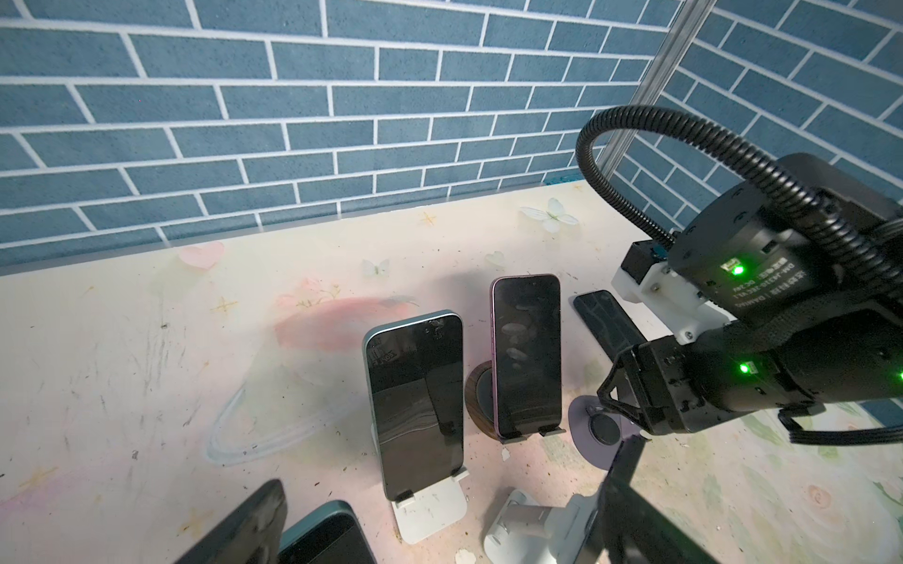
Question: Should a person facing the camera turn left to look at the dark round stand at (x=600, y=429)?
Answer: yes

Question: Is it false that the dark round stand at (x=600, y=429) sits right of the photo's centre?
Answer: no

